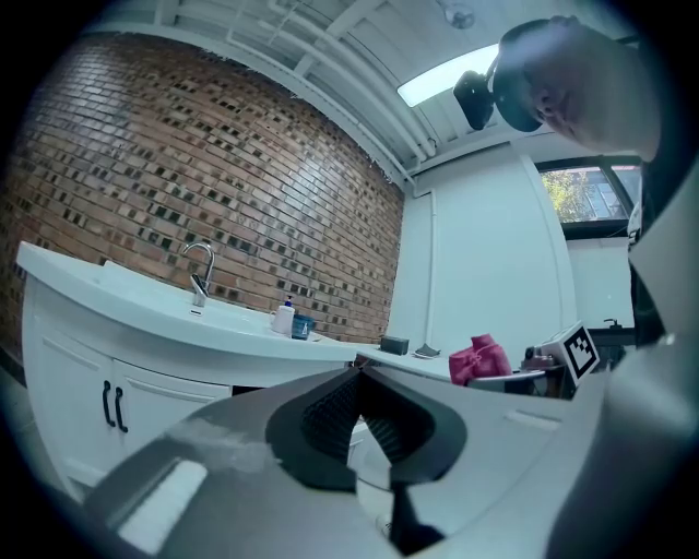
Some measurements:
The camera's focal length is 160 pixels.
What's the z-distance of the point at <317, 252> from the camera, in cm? It's 102.0 centimeters away.
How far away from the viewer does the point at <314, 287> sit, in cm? Depth: 99.6 centimeters.
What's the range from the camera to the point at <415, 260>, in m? Roughly 1.477 meters.
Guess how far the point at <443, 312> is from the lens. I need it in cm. That's 113.7 centimeters.
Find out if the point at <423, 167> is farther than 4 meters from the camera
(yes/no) No
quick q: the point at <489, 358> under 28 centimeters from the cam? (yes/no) Yes
